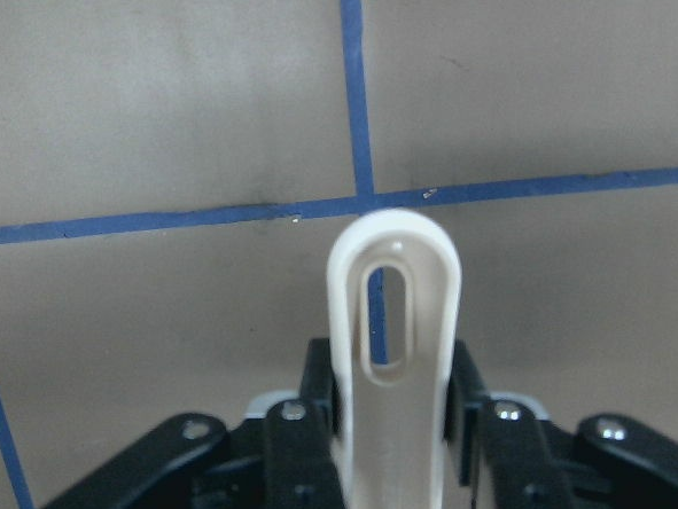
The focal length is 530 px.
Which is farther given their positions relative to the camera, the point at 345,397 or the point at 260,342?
the point at 260,342

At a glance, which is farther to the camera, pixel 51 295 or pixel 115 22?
pixel 51 295

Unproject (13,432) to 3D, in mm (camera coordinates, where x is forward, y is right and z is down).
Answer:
(319, -196, 107)

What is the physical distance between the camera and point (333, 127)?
27.9cm

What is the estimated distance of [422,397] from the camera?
0.476ft

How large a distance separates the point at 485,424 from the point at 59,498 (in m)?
0.075

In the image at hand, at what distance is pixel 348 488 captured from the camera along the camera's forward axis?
144 millimetres

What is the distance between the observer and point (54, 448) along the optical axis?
322 millimetres

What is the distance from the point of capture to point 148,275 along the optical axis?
297 mm

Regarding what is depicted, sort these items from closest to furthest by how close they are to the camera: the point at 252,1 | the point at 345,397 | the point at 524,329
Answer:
the point at 345,397, the point at 252,1, the point at 524,329

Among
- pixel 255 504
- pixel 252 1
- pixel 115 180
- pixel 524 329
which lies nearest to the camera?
pixel 255 504

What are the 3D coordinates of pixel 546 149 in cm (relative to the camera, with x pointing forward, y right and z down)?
(28.2, 11.1, -5.6)

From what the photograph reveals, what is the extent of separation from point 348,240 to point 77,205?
215 millimetres

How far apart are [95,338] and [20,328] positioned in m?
0.043

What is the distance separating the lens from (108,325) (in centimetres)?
30.4

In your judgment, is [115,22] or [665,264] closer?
[115,22]

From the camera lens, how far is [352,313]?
0.461ft

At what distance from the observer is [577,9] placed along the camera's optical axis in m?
0.265

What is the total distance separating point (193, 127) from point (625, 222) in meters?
0.240

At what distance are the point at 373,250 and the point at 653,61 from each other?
22.9 centimetres

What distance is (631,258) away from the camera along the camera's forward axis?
297 mm

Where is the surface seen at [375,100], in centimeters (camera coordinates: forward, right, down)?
(27.6, 1.9, -8.0)

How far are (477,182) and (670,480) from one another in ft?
0.693
